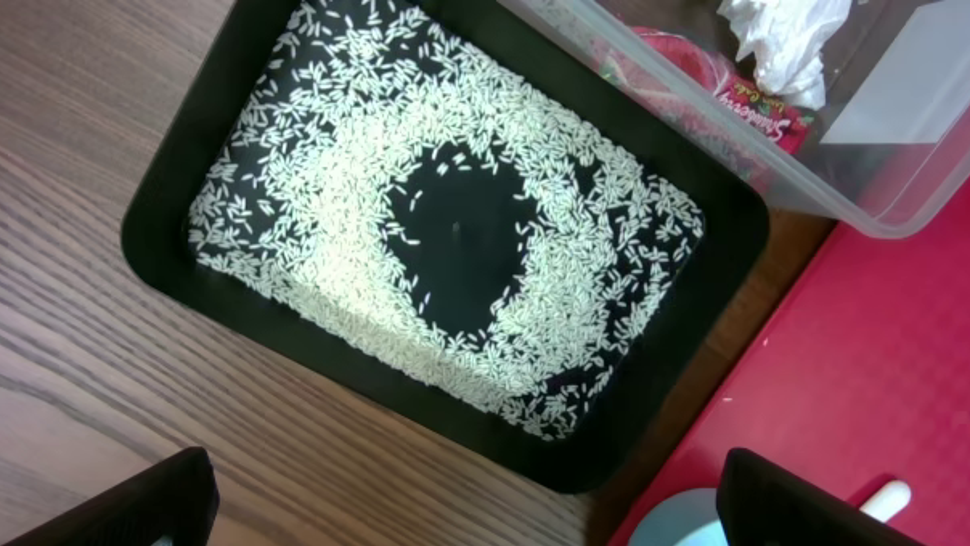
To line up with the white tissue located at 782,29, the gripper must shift right.
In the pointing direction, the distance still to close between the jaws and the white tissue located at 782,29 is 8 inches.
